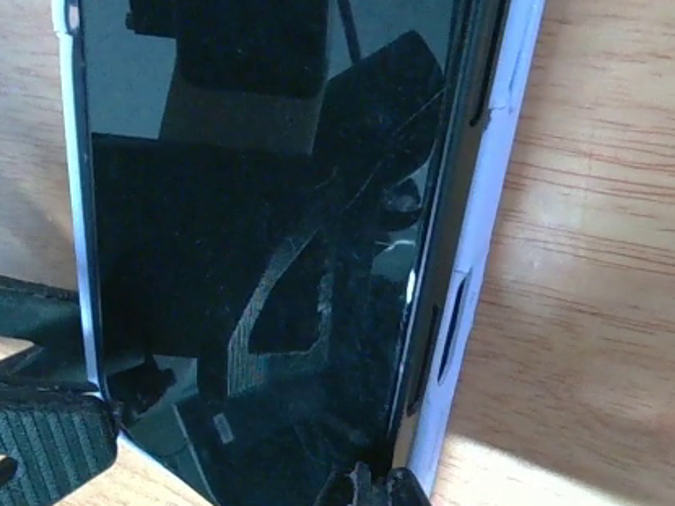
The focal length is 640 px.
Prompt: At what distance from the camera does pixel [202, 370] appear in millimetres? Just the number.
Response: 115

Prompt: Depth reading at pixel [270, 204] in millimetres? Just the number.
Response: 96

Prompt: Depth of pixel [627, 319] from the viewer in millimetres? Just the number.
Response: 86

